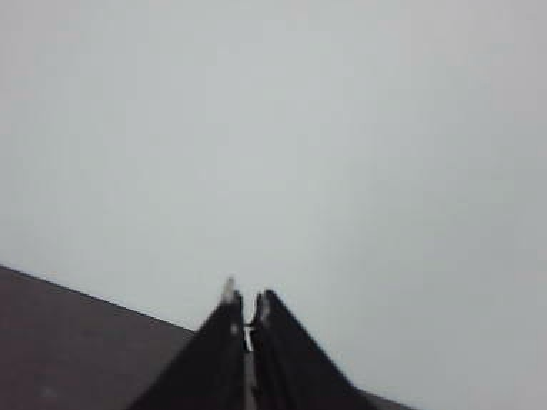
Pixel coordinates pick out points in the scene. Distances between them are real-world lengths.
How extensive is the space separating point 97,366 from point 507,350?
0.60m

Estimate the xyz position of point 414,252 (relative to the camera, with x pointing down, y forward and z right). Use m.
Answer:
(0.062, 0.879, 0.188)

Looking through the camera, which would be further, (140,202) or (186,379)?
(140,202)

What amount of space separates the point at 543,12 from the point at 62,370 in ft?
2.24

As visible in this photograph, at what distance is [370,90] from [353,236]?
192 millimetres

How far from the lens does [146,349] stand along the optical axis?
75.1 centimetres

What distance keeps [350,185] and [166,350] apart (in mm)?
302

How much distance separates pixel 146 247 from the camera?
0.80 m

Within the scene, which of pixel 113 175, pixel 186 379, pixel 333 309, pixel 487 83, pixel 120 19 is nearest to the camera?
pixel 186 379

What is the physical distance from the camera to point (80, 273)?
791 mm

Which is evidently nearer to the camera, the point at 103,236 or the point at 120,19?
the point at 120,19

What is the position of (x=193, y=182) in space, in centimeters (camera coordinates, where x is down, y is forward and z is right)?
(-2.8, 77.7, -9.6)

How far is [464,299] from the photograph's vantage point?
92.5 centimetres

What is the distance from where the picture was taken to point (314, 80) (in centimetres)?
76.5

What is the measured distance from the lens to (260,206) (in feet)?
2.65

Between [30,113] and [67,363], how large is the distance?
10.70 inches

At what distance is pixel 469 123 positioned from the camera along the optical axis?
82.6 centimetres

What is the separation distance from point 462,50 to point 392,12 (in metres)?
0.10

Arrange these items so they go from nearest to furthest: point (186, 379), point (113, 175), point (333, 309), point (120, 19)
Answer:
point (186, 379), point (120, 19), point (113, 175), point (333, 309)

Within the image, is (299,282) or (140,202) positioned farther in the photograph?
(299,282)

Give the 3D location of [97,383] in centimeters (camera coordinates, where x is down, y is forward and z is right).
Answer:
(17.6, 65.4, -17.4)

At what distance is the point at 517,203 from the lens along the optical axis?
2.902ft

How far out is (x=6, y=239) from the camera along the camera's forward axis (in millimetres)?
755
